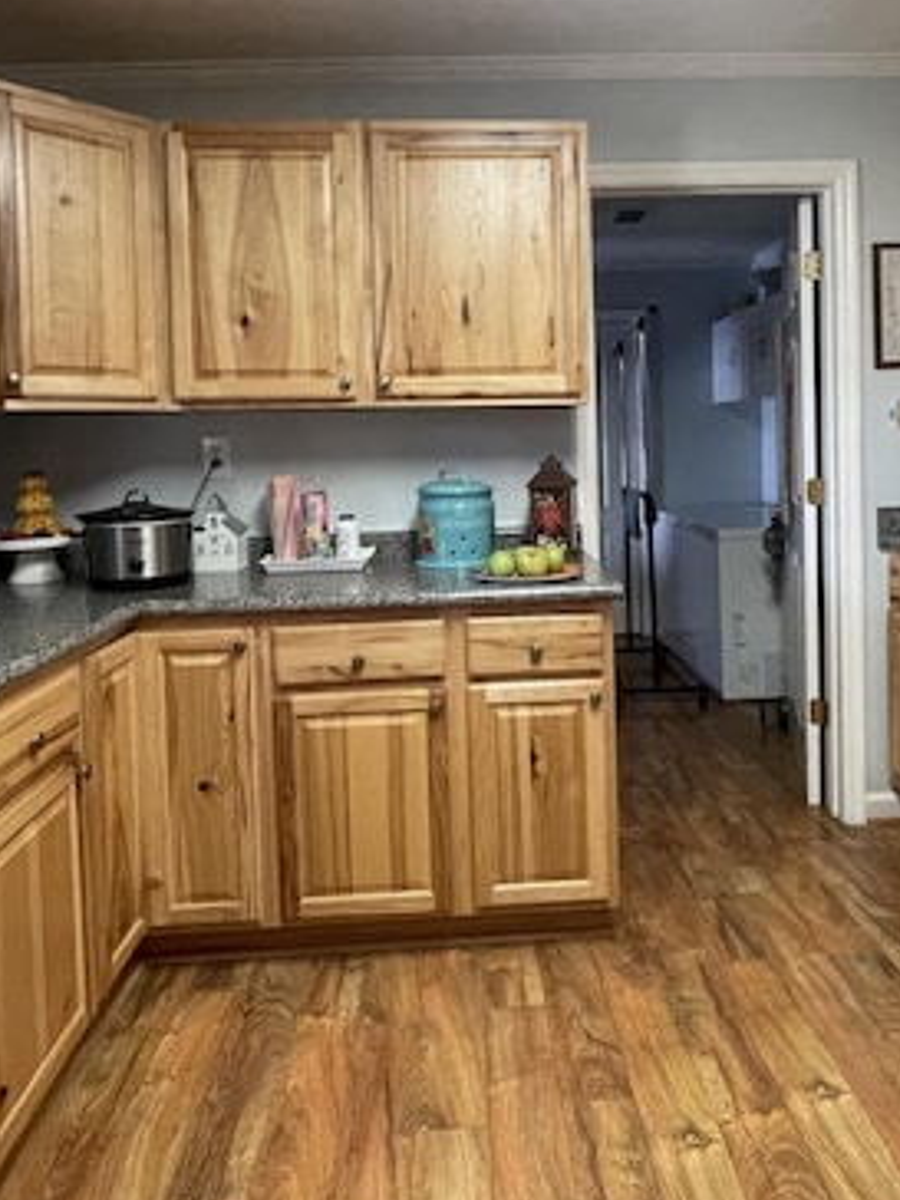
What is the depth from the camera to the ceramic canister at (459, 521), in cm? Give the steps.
Edge pixels: (454, 472), (454, 571)
Real size across the view ≈ 26.6 cm
Size in pixels = 571 - 472 = 99 px
Focal length ≈ 930 px
Distance from the camera = focal length * real size / size in pixels = 930 * 26.6 / 99 = 249.9 cm
